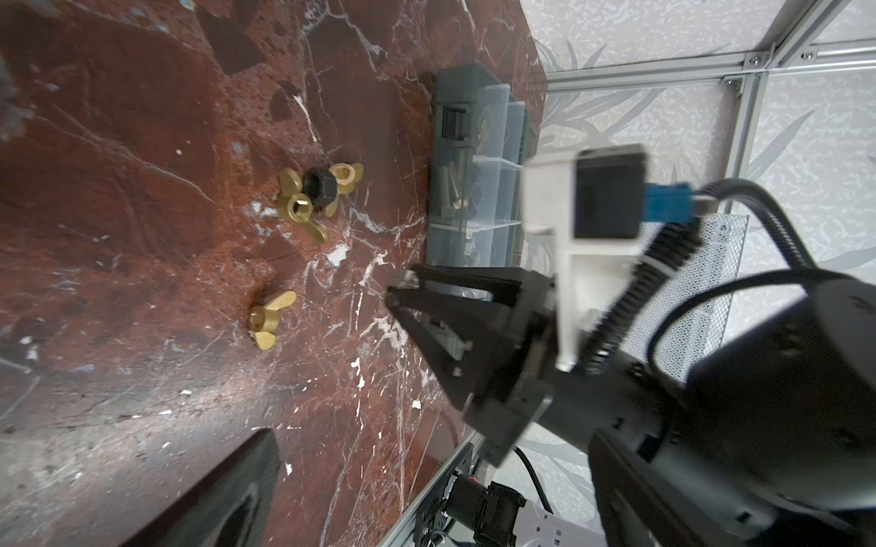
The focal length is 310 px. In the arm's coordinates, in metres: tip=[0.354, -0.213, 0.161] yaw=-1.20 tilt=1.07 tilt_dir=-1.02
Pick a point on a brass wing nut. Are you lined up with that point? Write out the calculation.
Brass wing nut: pixel (263, 322)
Spot straight below the gripper: (194, 330)
Offset right in the picture ≈ 0.029 m
Offset up in the picture ≈ -0.005 m (measured in the arm's xy plane; from this camera angle, the point appears above the landing spot)
Picture right, in the arm's axes = (cos(yaw), sin(yaw)) = (cos(-1.20), sin(-1.20)) = (0.362, -0.932)
Picture up, in the arm's axes = (-sin(yaw), cos(yaw)) = (0.932, 0.362)
Move = offset right × picture right + offset up × picture up = 0.029 × (0.362, -0.932) + (-0.005) × (0.932, 0.362) = (0.006, -0.029) m
Target = tip + move = (0.354, -0.213) + (0.006, -0.029) = (0.360, -0.242) m
Distance to move = √(0.006² + (-0.029)²) = 0.030 m
Lined up (within 0.02 m)? 0.030 ≥ 0.02, so no
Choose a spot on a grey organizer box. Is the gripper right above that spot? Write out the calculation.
Grey organizer box: pixel (470, 105)
Spot straight below the gripper: (194, 330)
Offset right in the picture ≈ 0.233 m
Offset up in the picture ≈ 0.128 m
Picture right, in the arm's axes = (cos(yaw), sin(yaw)) = (cos(-1.20), sin(-1.20)) = (0.362, -0.932)
Picture up, in the arm's axes = (-sin(yaw), cos(yaw)) = (0.932, 0.362)
Move = offset right × picture right + offset up × picture up = 0.233 × (0.362, -0.932) + 0.128 × (0.932, 0.362) = (0.204, -0.171) m
Target = tip + move = (0.354, -0.213) + (0.204, -0.171) = (0.558, -0.384) m
Distance to move = √(0.204² + (-0.171)²) = 0.266 m
Lined up (within 0.02 m)? 0.266 ≥ 0.02, so no
